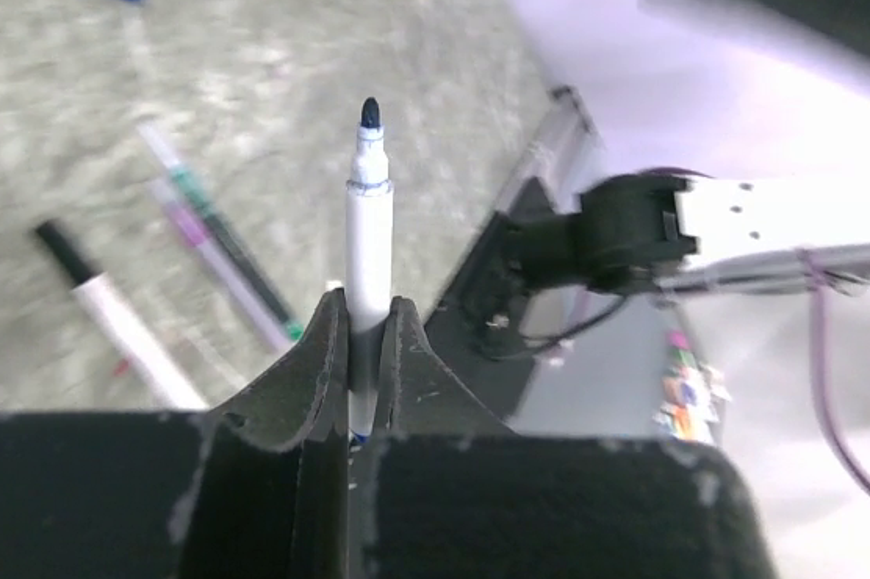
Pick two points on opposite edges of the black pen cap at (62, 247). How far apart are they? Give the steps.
Physical size ~ 3.0 cm
Edge pixels: (44, 222), (86, 280)
Size in pixels = sqrt((86 - 44)**2 + (280 - 222)**2) = 72 px
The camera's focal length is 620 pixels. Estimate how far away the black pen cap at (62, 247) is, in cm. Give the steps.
Depth = focal length * physical size / size in pixels = 620 * 3.0 / 72 = 25.8 cm
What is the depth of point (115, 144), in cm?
29.4
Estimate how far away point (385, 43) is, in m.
0.480
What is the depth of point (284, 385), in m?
0.089
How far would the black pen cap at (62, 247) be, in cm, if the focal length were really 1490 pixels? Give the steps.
Depth = focal length * physical size / size in pixels = 1490 * 3.0 / 72 = 62.1 cm
